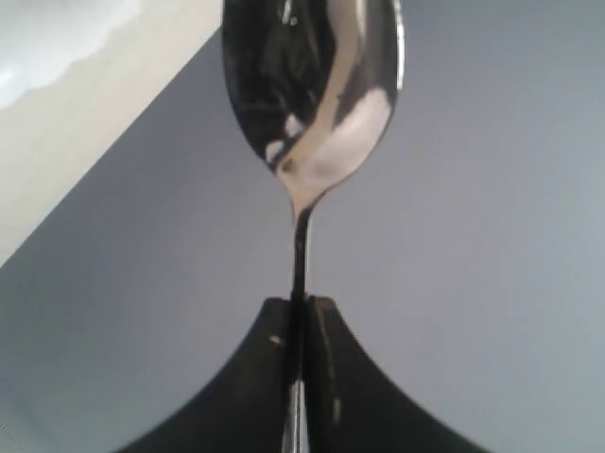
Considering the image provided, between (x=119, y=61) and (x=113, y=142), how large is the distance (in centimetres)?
10.4

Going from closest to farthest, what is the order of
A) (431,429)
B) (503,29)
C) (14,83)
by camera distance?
1. (431,429)
2. (14,83)
3. (503,29)

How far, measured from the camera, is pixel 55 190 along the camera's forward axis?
1.241 feet

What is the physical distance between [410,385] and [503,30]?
42.5 centimetres

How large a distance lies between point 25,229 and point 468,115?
465mm

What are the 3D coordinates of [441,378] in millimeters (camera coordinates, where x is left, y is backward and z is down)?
(-167, -560, 204)

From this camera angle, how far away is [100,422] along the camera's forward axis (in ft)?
2.185

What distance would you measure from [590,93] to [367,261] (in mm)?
306

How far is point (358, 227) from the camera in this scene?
1.881 ft

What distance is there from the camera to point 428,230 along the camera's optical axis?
0.556 m

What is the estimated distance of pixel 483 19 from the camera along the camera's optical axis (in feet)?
1.727

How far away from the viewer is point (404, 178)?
558 millimetres

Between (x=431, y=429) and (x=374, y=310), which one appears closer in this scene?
(x=431, y=429)

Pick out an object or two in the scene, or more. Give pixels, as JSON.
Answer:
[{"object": "spoon", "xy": [312, 90]}]

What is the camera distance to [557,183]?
0.525 metres

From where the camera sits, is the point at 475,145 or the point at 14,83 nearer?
the point at 14,83

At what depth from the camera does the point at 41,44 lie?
0.234m

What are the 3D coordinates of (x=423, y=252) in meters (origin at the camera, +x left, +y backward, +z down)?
(-0.146, -0.558, 0.053)
